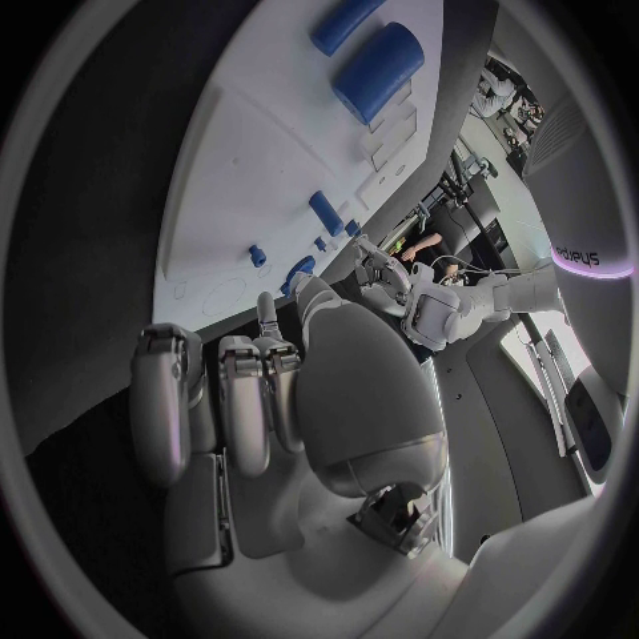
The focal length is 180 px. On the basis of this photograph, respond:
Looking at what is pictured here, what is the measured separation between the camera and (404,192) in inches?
15.86

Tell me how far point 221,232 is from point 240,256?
0.038m

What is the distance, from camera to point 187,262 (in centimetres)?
10.5

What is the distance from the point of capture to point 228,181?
0.085 metres

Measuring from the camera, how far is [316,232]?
24.5 cm

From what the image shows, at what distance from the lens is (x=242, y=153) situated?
0.257ft

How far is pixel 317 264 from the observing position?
1.249 ft

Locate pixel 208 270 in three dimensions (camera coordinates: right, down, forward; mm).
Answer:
(-89, -32, 129)

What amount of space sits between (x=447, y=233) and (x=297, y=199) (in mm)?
1826

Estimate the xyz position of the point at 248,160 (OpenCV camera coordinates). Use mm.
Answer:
(-39, -74, 84)

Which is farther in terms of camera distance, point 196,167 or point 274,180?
point 274,180

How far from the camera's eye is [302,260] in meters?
0.295

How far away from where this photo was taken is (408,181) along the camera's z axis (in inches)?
13.94

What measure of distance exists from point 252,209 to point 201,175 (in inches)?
1.92

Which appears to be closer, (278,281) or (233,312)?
(233,312)

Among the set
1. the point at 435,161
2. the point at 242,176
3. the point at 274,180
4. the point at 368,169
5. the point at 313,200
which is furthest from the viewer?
the point at 435,161

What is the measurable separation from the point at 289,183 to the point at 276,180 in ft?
0.047

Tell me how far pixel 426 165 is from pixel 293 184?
1.426ft

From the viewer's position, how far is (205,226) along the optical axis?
0.097m

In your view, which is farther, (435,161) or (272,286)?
(435,161)

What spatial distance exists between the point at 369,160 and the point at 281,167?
11.2 centimetres

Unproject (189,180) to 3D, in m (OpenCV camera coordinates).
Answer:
(-0.064, -0.057, 0.067)

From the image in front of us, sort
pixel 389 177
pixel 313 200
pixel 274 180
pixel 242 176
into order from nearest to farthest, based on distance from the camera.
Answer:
pixel 242 176 → pixel 274 180 → pixel 313 200 → pixel 389 177
